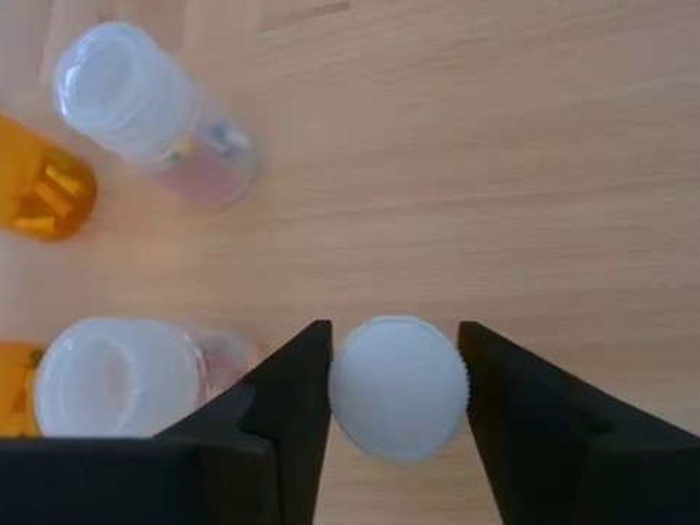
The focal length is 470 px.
Q: Which of the spot at (152,336) or the spot at (298,53) is the shorter distance from the camera?
A: The spot at (152,336)
Q: distance the spot at (492,274) and the spot at (152,336)
A: 97 millimeters
Q: Compare the depth of the spot at (273,414) and the spot at (492,274). Which is farther?
A: The spot at (492,274)
Q: Range to the spot at (559,86)?
A: 153 millimeters
Q: The spot at (419,290) and the spot at (142,414): which is further from the camera?
A: The spot at (419,290)
